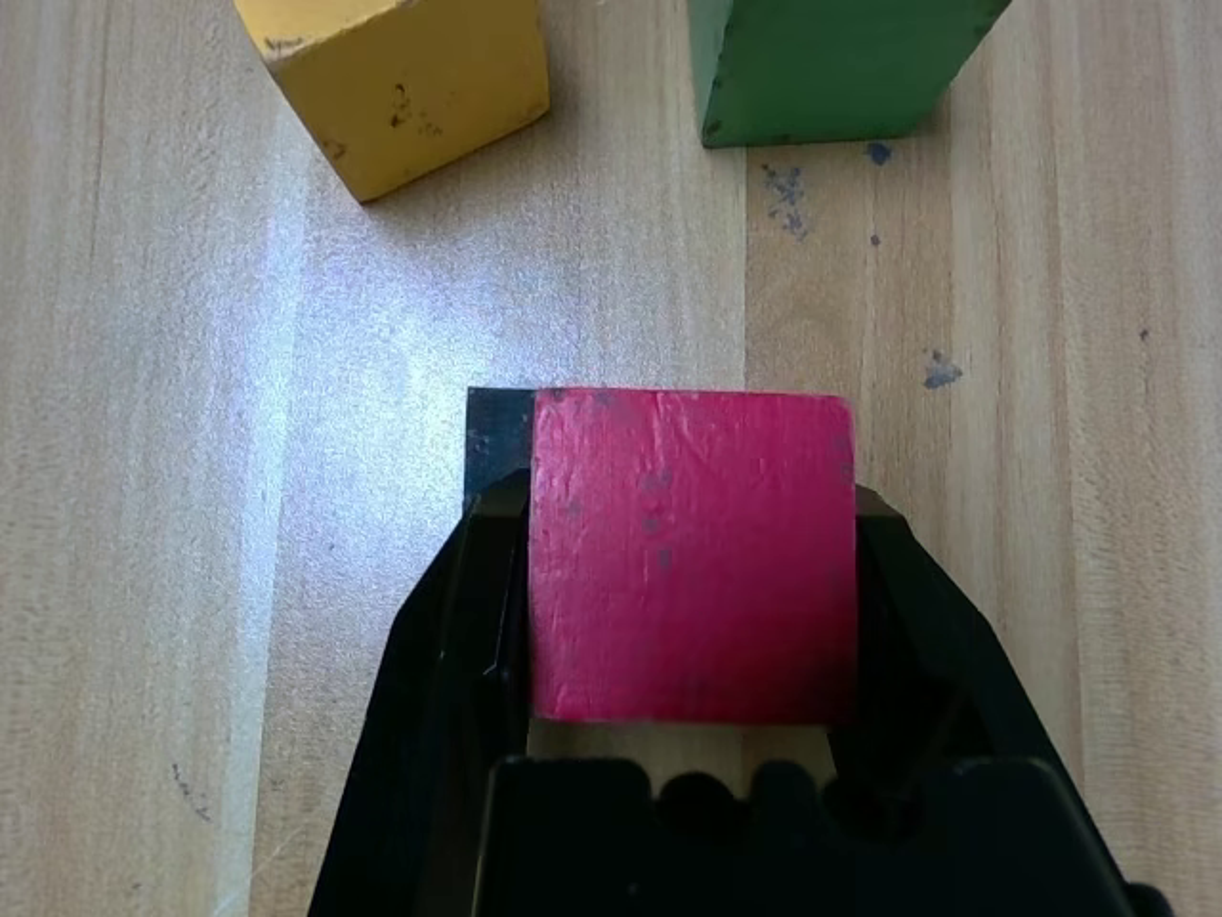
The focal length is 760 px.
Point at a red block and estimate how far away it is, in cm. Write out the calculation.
Pixel: (694, 530)
Opposite edges: (693, 394), (693, 721)
Size in pixels = 721 − 394 = 327 px
True size ≈ 4.0 cm
Depth = focal length × true size ÷ size in pixels = 760 × 4.0 ÷ 327 = 9.3 cm
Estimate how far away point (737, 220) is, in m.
0.139
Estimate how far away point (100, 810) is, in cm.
12.4
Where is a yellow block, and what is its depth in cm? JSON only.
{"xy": [401, 86], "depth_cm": 11.9}
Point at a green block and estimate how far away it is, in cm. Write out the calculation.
Pixel: (791, 71)
Opposite edges: (694, 73), (955, 73)
Size in pixels = 955 − 694 = 261 px
True size ≈ 4.4 cm
Depth = focal length × true size ÷ size in pixels = 760 × 4.4 ÷ 261 = 12.8 cm
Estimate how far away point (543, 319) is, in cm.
13.6
